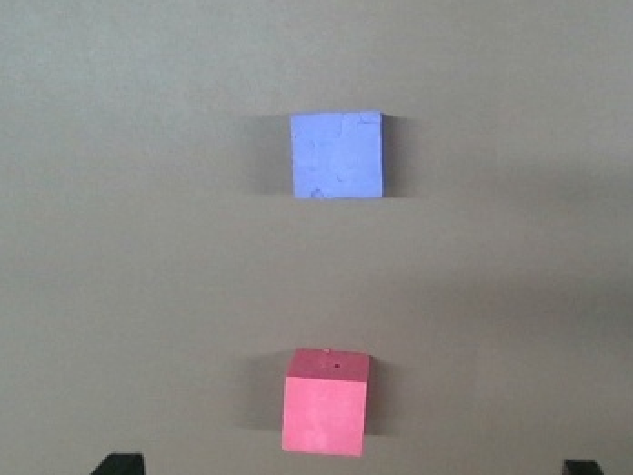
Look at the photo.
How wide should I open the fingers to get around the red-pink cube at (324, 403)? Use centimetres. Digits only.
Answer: 6.3
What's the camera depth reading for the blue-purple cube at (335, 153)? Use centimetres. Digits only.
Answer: 48.6
